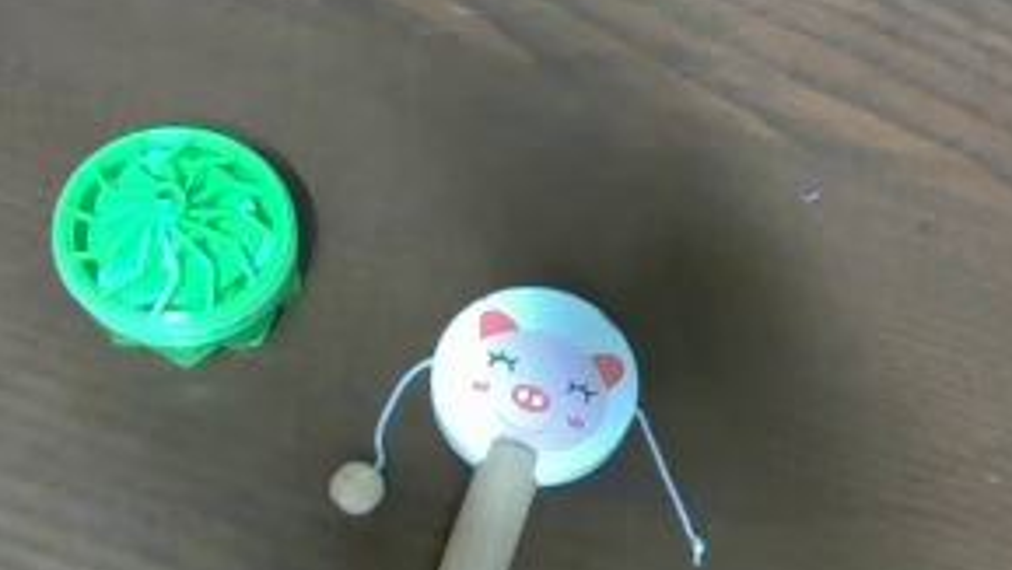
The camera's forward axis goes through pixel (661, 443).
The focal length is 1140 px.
Question: How is the pig-faced rattle drum positioned relative to the camera? Give its x, y, z in millimeters, where the axes are x right, y down, z forward.
Answer: (-31, -17, 275)

Question: With axes x right, y down, z forward, give the vector in millimeters that goes from the camera to the green round toy.
Answer: (-108, -51, 252)

